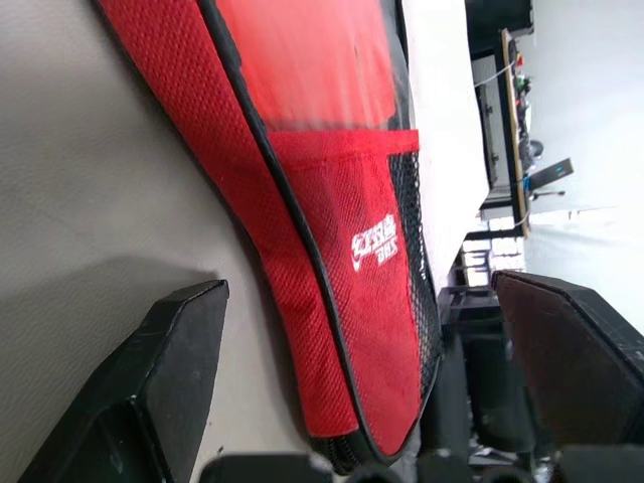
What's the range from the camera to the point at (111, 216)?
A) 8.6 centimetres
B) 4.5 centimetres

A) 8.6 centimetres

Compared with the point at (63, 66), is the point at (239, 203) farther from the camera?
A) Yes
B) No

A) Yes

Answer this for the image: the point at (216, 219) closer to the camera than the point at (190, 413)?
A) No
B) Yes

A) No

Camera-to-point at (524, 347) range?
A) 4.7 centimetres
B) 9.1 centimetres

B) 9.1 centimetres

